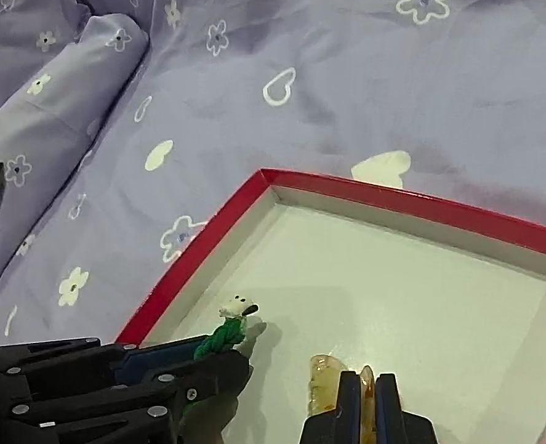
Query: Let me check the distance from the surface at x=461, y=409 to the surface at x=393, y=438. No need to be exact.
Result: My estimate is 63 mm.
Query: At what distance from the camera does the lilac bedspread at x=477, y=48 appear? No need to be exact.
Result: The camera is 213 mm from the lilac bedspread at x=477, y=48.
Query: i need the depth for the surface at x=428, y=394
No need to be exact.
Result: I'd estimate 126 mm.
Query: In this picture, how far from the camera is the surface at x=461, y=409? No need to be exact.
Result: Roughly 114 mm from the viewpoint.
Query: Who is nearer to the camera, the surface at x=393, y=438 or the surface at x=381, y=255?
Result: The surface at x=393, y=438 is closer.
